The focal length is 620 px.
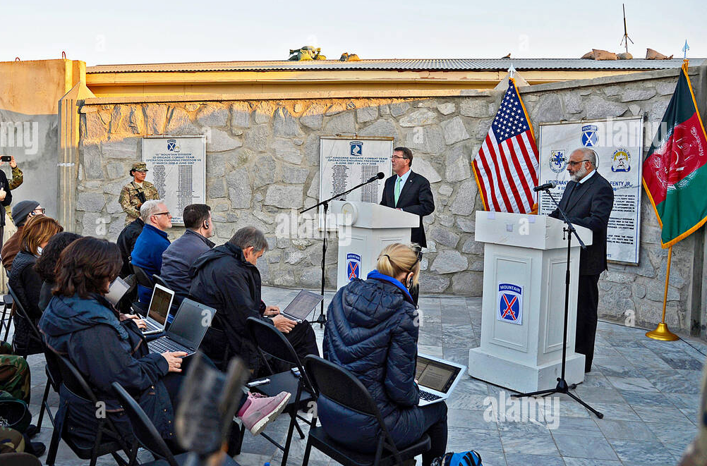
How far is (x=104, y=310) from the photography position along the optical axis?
2776mm

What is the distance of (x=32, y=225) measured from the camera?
14.0 ft

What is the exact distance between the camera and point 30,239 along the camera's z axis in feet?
13.9

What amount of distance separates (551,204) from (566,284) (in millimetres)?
3176

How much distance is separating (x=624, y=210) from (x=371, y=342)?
5347 millimetres

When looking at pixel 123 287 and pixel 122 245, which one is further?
pixel 122 245

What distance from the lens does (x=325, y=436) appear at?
283 centimetres

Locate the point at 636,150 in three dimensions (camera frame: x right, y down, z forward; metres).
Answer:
(3.06, -0.89, 7.01)

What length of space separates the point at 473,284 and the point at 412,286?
5543mm

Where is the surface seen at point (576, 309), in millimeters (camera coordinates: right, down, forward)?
(1757, 606, 5021)

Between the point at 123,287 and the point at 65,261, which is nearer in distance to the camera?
the point at 65,261

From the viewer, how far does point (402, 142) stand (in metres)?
8.71

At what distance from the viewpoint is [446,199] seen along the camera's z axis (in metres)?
8.68

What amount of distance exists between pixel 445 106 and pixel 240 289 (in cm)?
556

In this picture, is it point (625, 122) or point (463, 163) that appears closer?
point (625, 122)

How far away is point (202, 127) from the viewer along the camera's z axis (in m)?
9.19

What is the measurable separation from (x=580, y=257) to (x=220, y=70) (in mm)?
7534

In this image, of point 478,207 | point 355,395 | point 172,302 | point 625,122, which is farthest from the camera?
point 478,207

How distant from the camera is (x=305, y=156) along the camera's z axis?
29.3ft

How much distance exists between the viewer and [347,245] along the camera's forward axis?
21.2 ft

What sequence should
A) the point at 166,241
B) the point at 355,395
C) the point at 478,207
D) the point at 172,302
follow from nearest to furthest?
the point at 355,395, the point at 172,302, the point at 166,241, the point at 478,207

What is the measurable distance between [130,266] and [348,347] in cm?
357

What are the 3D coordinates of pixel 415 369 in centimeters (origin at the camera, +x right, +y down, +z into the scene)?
(31, 68, 309)
